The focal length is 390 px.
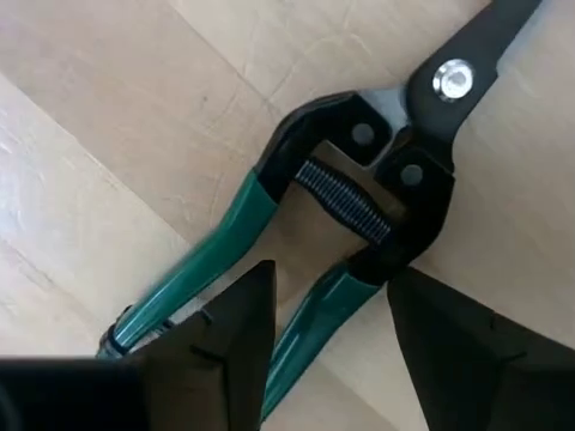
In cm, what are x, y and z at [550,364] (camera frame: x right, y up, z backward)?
(3.8, -2.2, -5.5)

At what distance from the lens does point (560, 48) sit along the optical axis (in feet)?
0.248

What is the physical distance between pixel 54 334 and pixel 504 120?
0.464ft

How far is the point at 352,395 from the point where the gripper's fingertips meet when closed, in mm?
36

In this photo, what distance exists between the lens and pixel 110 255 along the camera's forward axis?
0.112 m

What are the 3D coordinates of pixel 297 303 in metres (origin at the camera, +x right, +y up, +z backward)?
(0.003, -0.024, -0.105)

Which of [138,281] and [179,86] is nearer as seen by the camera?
[179,86]

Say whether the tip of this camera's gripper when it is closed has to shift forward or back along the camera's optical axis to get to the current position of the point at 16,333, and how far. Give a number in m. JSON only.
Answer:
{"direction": "forward", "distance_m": 0.020}

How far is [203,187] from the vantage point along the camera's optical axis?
3.92 inches

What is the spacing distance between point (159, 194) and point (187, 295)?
0.027m

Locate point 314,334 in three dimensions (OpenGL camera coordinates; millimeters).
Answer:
(6, -28, -92)

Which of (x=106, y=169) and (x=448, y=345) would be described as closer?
(x=448, y=345)

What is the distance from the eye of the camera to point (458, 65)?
0.076m

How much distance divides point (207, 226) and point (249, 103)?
0.034 m

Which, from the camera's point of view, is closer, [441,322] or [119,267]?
[441,322]

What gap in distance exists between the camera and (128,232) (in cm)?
10.8

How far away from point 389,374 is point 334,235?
0.148 feet

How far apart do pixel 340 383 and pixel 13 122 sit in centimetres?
11.4

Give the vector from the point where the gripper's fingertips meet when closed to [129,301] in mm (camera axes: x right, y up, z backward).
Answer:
(-61, -7, -7)

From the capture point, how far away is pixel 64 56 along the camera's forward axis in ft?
0.311

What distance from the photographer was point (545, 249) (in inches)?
3.51

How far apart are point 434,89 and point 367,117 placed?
0.047 feet

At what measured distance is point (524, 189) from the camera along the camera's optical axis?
0.281ft

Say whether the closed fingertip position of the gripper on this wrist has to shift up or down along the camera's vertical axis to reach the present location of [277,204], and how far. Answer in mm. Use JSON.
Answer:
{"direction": "up", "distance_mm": 20}

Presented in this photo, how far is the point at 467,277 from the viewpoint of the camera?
3.73 inches
